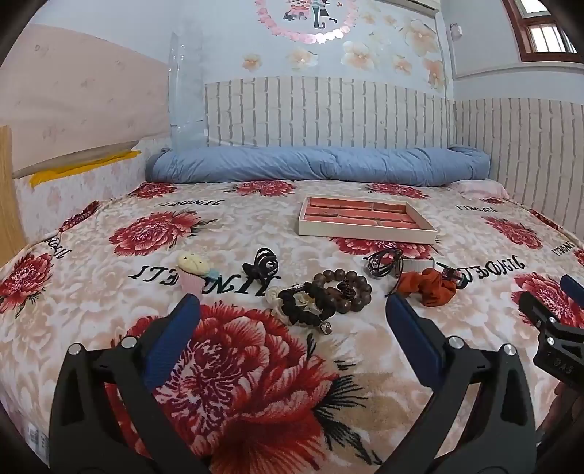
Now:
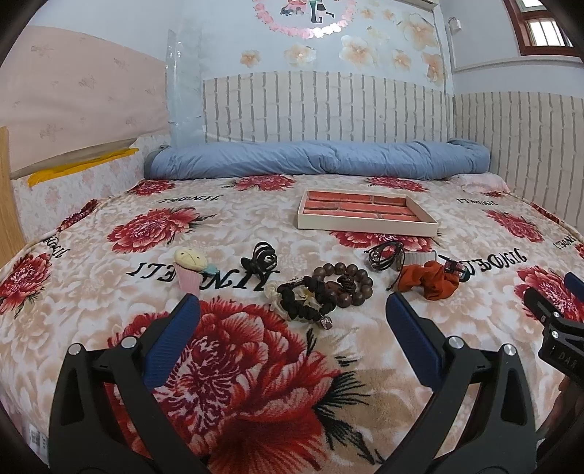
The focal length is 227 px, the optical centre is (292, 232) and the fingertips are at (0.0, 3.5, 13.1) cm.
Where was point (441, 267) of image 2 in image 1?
[439, 275]
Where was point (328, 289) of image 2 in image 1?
[328, 295]
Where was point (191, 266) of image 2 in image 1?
[194, 271]
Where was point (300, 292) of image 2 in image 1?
[301, 297]
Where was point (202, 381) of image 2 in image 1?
[205, 383]
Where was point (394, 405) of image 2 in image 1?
[391, 407]
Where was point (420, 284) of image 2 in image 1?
[418, 291]
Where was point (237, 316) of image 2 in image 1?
[239, 320]
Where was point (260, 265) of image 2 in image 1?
[261, 271]
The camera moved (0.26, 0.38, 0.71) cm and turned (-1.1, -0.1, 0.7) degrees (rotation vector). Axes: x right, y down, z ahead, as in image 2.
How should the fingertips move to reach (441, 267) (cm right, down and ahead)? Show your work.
In image 1: (439, 275)
Lens distortion: too large to triangulate
Depth ~ 25.5 cm
Right of the camera ~ 20.2 cm
Down from the camera ~ 4.8 cm
From the fingertips = (right, down, depth) - fingertips = (20.2, 4.8, 25.5) - (0.0, 3.5, 13.1) = (20.2, 1.3, 12.4) cm
Would closing now pinch that exact spot? no
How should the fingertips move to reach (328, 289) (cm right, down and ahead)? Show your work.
In image 1: (328, 295)
Lens distortion: small
Corrected for the turn = (328, 295) rotated by (1.1, 0.1, -0.7) degrees = (329, 290)
Parallax in x = 329 - 328 = 1 px, too small to triangulate
Depth ~ 29.0 cm
Right of the camera ~ 4.8 cm
Down from the camera ~ 7.5 cm
From the fingertips = (right, down, depth) - fingertips = (4.8, 7.5, 29.0) - (0.0, 3.5, 13.1) = (4.8, 4.0, 15.9) cm
Would closing now pinch that exact spot? no
